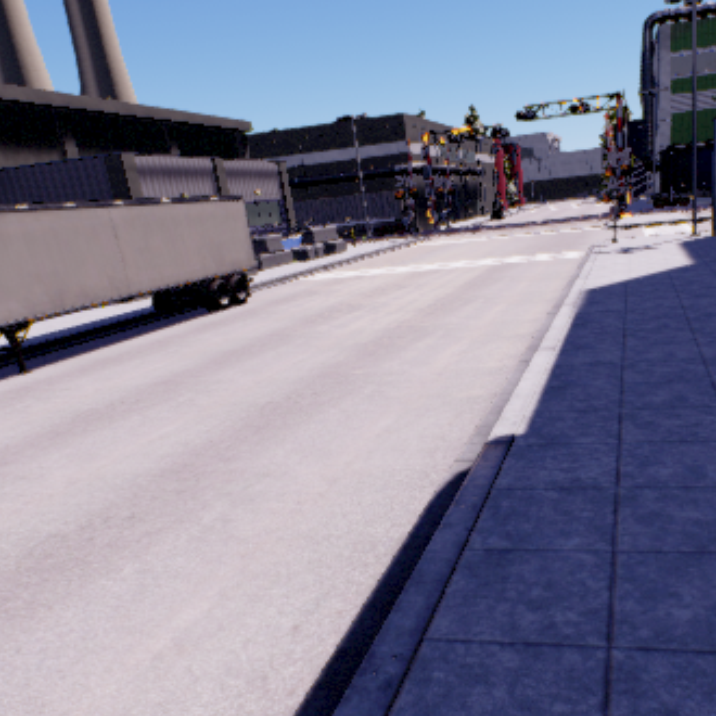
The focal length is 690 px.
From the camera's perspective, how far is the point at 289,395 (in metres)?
13.0

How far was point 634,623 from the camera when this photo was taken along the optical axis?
423 cm

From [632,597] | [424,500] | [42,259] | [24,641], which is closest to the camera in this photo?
[632,597]

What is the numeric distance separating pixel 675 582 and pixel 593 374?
241 inches

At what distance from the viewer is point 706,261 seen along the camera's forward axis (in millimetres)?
21819

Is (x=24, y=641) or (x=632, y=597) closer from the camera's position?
(x=632, y=597)

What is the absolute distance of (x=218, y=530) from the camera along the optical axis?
759 centimetres

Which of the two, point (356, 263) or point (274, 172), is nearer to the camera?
point (356, 263)

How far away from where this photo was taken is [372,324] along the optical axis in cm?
1978

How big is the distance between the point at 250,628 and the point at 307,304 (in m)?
20.9

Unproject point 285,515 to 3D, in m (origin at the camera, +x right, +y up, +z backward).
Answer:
(-0.74, -1.75, -7.68)

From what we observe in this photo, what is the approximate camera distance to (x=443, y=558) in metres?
5.52

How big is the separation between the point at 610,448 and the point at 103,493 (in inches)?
250

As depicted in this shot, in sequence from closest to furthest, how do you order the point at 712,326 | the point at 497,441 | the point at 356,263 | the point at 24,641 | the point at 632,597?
the point at 632,597 < the point at 24,641 < the point at 497,441 < the point at 712,326 < the point at 356,263

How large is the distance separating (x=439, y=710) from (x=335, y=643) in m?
1.46

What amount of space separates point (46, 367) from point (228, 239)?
9903 mm

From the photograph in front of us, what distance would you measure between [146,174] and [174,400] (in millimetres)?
27078

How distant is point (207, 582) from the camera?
21.2 ft

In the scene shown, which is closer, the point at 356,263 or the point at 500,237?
the point at 356,263

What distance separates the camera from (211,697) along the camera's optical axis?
15.8 ft

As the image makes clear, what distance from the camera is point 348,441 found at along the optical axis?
986 centimetres

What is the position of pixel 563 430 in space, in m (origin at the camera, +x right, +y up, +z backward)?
(2.52, -0.90, -8.12)

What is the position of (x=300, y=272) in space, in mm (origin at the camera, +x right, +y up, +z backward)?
(-2670, 4306, -38267)
